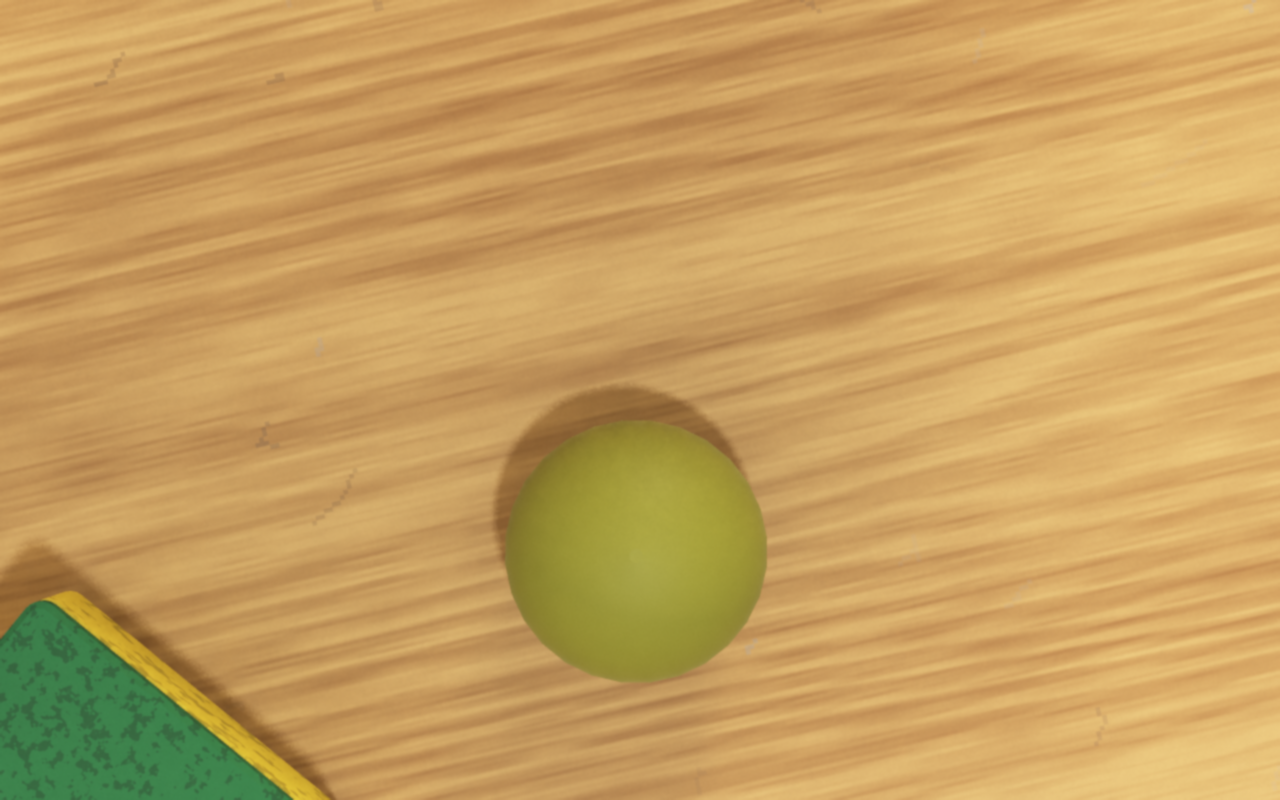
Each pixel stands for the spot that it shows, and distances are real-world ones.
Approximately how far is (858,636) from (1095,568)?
3.8 centimetres

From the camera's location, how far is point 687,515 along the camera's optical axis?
2.083ft

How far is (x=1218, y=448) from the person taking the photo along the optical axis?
0.67 m

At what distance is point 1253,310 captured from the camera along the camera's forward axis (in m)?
0.67

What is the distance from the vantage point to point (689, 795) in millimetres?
672

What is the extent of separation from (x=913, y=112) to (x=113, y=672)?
0.15 meters

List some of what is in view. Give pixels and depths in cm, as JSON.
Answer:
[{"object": "ball", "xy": [636, 551], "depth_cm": 63.2}]

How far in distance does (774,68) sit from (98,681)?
0.14 meters

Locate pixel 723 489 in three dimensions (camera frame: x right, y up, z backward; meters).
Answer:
(0.012, -0.013, -0.641)

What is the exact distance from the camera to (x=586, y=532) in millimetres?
634

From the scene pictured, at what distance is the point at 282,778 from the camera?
0.65 metres

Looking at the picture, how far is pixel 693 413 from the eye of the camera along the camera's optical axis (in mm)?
672

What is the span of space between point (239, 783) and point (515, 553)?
53 millimetres

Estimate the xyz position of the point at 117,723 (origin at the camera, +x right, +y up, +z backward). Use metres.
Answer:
(-0.077, -0.048, -0.636)

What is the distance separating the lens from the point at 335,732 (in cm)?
67.2
